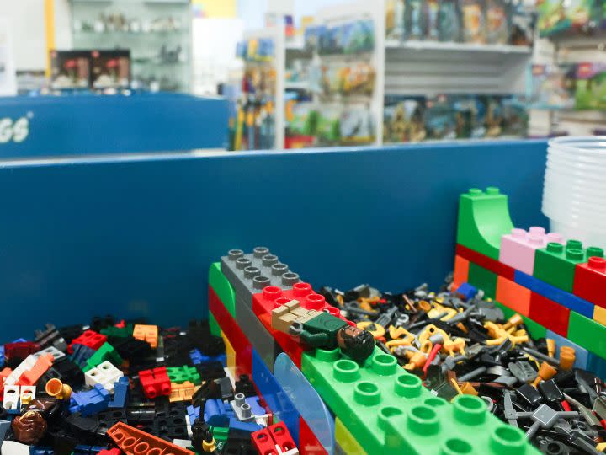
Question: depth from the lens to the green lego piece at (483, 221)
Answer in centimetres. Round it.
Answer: approx. 55 centimetres

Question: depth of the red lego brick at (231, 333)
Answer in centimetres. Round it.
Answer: approx. 47 centimetres

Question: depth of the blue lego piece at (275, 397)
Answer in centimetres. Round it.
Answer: approx. 40 centimetres

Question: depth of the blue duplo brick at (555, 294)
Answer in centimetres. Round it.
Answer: approx. 46 centimetres

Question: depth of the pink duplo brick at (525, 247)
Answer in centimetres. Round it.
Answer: approx. 49 centimetres

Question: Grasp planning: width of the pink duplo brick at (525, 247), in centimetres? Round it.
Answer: approx. 3 centimetres

